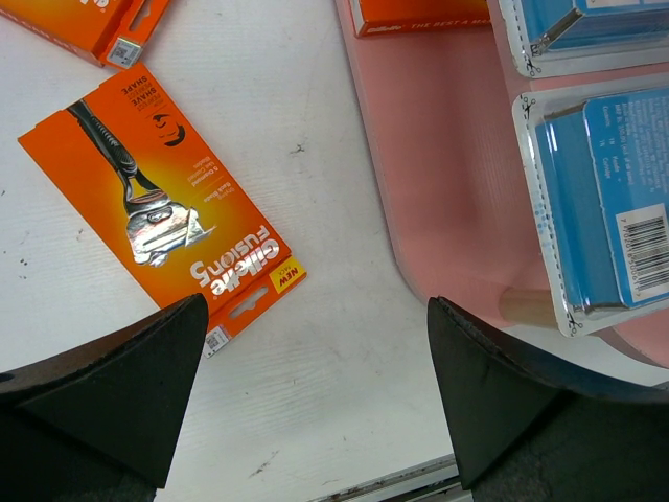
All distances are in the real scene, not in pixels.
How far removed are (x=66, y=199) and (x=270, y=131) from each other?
0.161 meters

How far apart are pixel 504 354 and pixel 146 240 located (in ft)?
0.868

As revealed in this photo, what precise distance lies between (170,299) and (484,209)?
10.38 inches

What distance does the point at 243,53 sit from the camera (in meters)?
0.333

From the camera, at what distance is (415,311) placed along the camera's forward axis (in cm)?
36.4

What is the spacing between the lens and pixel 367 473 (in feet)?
1.146

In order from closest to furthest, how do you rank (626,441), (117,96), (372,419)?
1. (626,441)
2. (117,96)
3. (372,419)

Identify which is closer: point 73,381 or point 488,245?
point 73,381

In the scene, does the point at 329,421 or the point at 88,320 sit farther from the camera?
the point at 329,421

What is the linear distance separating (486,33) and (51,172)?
1.202ft

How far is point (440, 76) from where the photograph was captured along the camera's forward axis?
13.71 inches

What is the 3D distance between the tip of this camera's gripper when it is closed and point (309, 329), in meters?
0.196

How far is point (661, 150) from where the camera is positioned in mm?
156

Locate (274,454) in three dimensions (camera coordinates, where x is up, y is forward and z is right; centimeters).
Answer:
(-16.0, 33.0, -4.7)

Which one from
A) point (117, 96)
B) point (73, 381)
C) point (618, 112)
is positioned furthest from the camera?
point (117, 96)

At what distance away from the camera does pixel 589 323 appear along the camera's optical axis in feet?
0.559

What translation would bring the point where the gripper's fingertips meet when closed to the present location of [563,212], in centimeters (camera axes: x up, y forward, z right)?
(3.5, 1.7, 10.0)

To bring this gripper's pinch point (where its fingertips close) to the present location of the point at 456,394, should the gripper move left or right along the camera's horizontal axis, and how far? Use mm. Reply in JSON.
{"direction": "right", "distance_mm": 40}

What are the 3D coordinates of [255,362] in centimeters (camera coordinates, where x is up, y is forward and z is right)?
(-8.5, 32.8, -6.1)

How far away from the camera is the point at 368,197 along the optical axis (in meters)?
0.356

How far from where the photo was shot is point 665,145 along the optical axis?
0.157 metres

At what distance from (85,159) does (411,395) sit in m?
0.317

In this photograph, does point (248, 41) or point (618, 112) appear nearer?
point (618, 112)

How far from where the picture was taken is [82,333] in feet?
0.979

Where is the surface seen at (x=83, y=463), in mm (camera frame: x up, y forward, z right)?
(-39, 76, -47)

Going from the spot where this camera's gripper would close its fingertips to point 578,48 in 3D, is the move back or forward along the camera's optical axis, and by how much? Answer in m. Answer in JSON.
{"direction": "forward", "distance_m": 0.023}

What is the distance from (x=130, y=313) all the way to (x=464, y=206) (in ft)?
0.920
